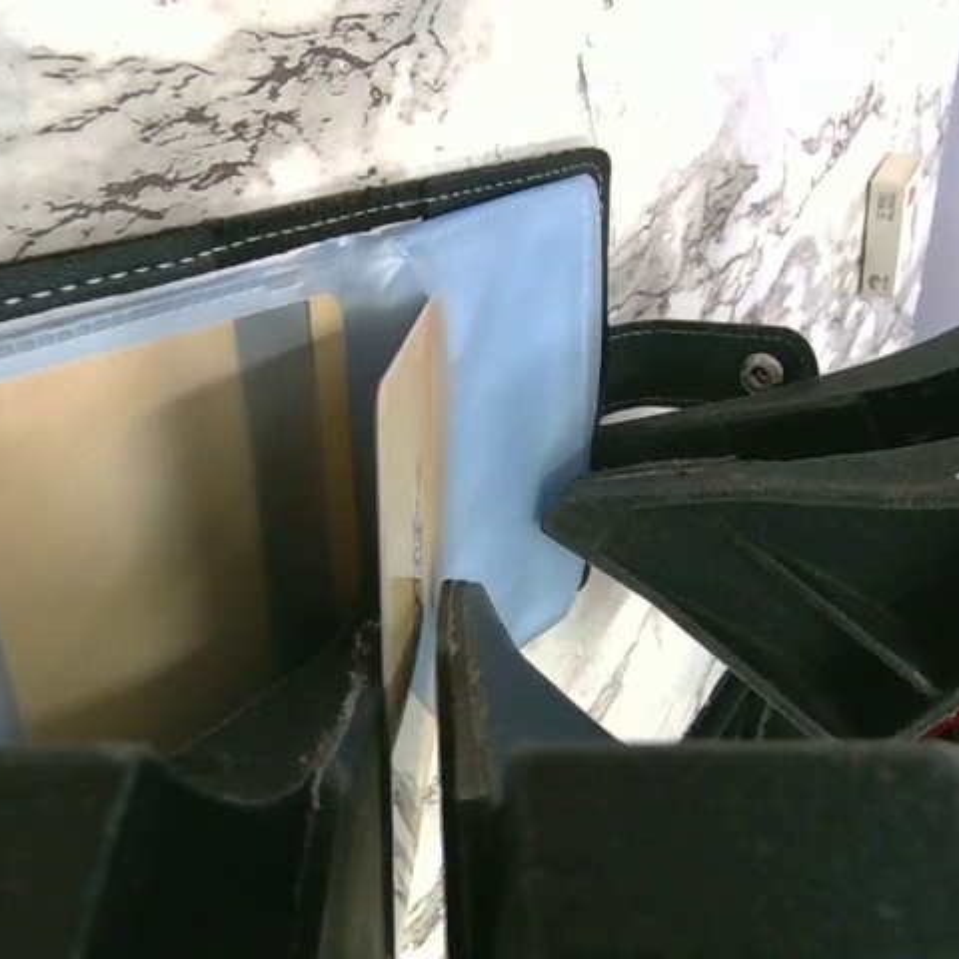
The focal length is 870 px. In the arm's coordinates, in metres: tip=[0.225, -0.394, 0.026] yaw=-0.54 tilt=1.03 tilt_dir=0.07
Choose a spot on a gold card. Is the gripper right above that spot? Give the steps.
Gold card: at (154, 458)
Where the gripper would land: (430, 599)
Gap right in the picture ≈ -0.047 m
Gap up in the picture ≈ 0.037 m
Picture right, in the arm's axes = (cos(yaw), sin(yaw)) = (cos(-0.54), sin(-0.54)) = (0.858, -0.514)
Picture up, in the arm's axes = (-sin(yaw), cos(yaw)) = (0.514, 0.858)
Move = gap right × picture right + gap up × picture up = -0.047 × (0.858, -0.514) + 0.037 × (0.514, 0.858) = (-0.021, 0.056) m
Goal = tip + move = (0.225, -0.394) + (-0.021, 0.056) = (0.204, -0.338) m
Distance to move = √((-0.021)² + 0.056²) = 0.060 m
Lined up (within 0.02 m)? 0.060 ≥ 0.02, so no
